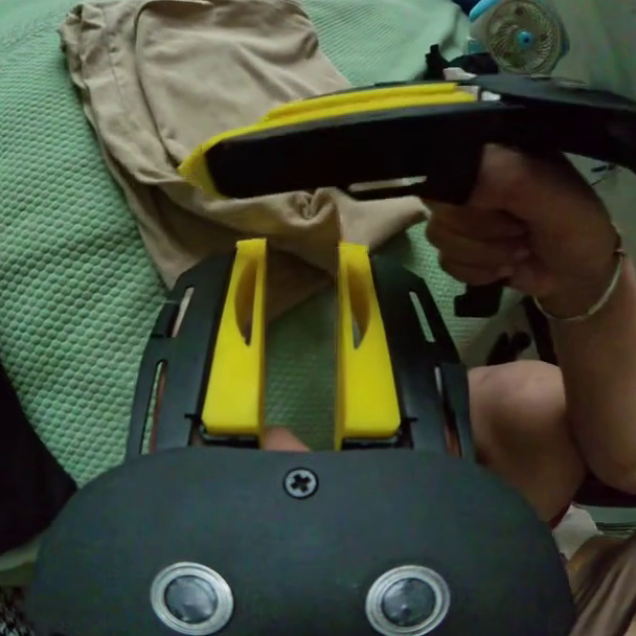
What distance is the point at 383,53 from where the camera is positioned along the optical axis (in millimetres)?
334

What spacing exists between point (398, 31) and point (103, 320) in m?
0.66

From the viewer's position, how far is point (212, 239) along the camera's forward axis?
0.20 meters

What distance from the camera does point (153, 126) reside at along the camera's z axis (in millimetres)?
180

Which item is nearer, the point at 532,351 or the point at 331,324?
the point at 331,324

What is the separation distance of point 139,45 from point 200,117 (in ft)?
0.33

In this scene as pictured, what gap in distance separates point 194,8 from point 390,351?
365 mm

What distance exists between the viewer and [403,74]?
31.5cm

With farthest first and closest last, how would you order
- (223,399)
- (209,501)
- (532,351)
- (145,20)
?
(532,351)
(145,20)
(223,399)
(209,501)

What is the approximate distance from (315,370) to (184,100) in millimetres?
261

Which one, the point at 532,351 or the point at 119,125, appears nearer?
the point at 119,125

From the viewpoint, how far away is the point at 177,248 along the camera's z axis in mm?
193

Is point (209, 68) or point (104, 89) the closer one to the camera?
point (104, 89)

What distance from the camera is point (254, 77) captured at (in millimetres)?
226

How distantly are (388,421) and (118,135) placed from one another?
0.823 feet

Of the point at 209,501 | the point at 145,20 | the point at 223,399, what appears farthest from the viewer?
the point at 145,20

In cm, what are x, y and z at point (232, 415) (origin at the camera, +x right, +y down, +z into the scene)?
(-2.0, 2.5, 6.9)

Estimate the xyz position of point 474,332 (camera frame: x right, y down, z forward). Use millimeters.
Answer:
(198, 24, 346)

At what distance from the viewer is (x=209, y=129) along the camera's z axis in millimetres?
204

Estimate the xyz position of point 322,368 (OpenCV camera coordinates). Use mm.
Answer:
(4, 43, 247)

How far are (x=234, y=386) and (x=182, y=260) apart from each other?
154 mm

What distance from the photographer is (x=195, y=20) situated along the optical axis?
17.9 cm

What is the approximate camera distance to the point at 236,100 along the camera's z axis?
8.52 inches
